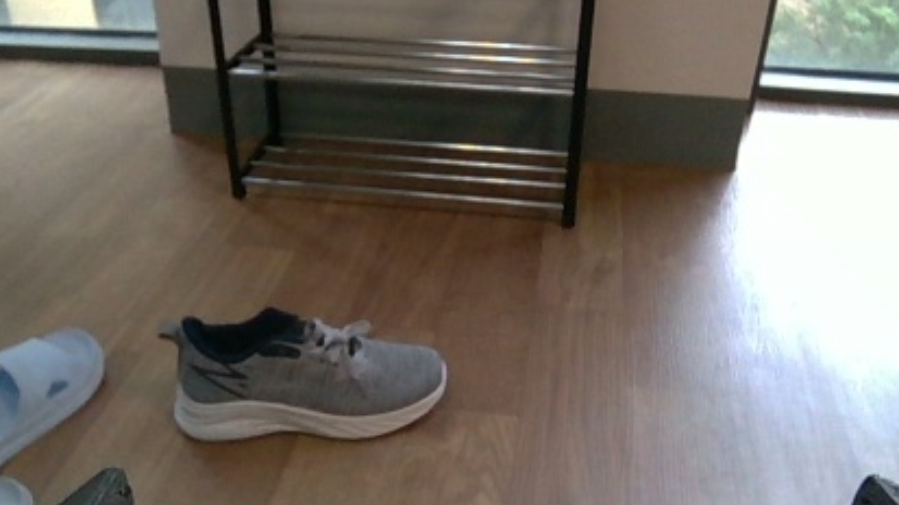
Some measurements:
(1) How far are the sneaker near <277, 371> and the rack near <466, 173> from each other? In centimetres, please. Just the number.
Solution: 64.4
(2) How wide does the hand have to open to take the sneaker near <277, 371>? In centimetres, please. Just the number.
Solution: 10.7
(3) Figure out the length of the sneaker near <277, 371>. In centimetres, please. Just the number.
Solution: 26.0
